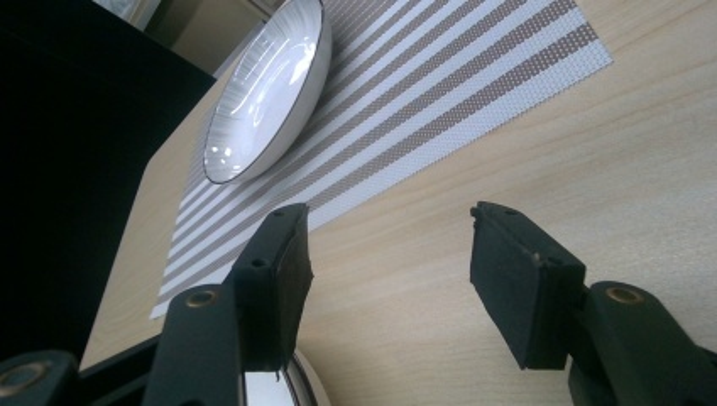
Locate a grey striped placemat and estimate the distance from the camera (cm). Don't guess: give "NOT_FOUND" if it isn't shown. (440, 93), 21 centimetres
